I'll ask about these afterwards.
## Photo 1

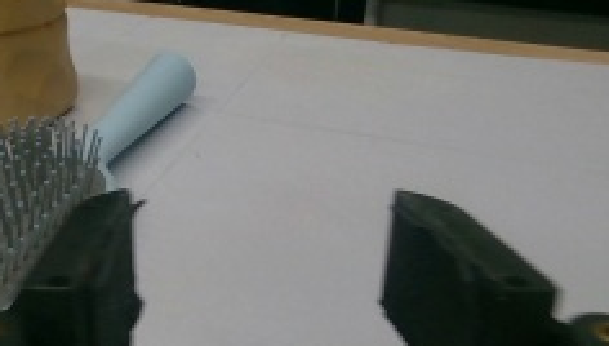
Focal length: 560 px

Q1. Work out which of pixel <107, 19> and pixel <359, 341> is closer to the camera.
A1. Pixel <359, 341>.

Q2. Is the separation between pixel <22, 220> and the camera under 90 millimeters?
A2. No.

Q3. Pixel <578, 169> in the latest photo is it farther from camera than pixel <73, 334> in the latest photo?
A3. Yes.

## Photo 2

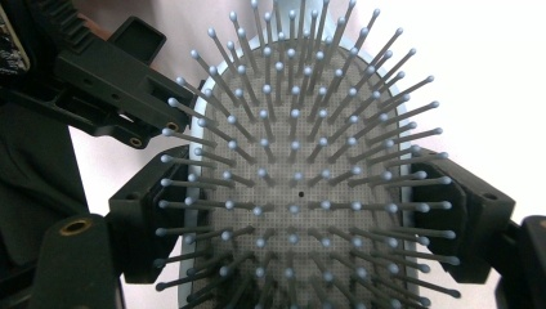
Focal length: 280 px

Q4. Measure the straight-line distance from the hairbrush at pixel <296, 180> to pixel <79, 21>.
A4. 97 millimeters.

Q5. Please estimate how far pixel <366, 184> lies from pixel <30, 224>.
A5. 256 millimeters.

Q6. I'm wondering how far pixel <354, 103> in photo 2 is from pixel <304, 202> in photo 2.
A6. 34 millimeters.

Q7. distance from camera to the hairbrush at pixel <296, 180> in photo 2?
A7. 80 millimeters.

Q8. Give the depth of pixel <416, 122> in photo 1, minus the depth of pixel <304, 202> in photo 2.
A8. 246 millimeters.

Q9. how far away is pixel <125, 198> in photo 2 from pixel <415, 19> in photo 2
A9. 167 millimeters.

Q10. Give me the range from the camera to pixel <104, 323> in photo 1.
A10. 76 millimeters.

